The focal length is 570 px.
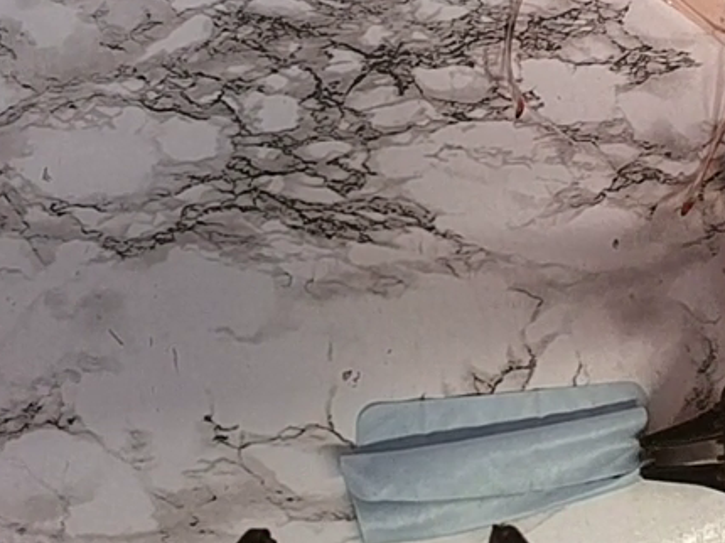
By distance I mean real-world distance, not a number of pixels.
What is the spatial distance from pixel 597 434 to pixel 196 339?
0.183 m

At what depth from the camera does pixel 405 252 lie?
25.6 cm

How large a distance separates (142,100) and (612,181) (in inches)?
9.61

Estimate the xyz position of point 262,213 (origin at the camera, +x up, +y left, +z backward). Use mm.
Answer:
(26, 46, -256)

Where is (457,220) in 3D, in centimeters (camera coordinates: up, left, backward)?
(2.4, -4.4, -26.1)

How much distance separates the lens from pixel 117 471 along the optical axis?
22.7 centimetres

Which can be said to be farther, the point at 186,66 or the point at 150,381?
the point at 186,66

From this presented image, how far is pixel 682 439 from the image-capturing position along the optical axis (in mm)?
209

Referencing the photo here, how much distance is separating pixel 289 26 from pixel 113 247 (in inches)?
5.68

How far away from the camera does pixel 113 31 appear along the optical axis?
275 mm

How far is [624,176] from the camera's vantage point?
10.71 inches

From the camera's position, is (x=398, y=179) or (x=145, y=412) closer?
(x=145, y=412)

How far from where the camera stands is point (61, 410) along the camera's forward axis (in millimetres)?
231

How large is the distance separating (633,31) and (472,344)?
21.5 cm

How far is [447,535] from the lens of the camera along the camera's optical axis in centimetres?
22.6

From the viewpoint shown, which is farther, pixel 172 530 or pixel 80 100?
pixel 80 100

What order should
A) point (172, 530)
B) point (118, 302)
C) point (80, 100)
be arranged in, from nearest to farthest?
point (172, 530), point (118, 302), point (80, 100)

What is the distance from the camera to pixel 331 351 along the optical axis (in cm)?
24.4

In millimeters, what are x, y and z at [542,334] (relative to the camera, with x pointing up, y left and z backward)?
(-29, -82, -251)

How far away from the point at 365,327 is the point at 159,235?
0.339 feet

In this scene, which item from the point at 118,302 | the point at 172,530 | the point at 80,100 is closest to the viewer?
the point at 172,530

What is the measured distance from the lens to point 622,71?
11.32 inches

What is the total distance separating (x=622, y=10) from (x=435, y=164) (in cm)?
16.8
